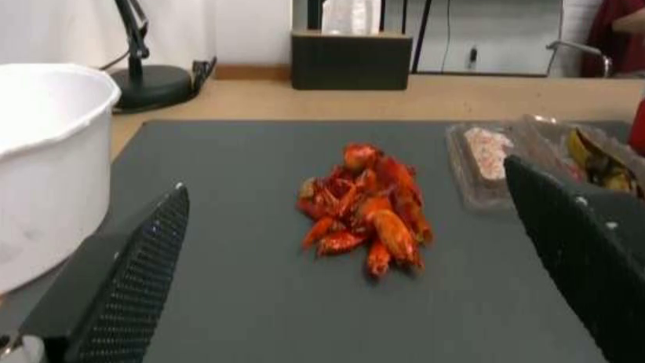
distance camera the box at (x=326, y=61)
0.713 m
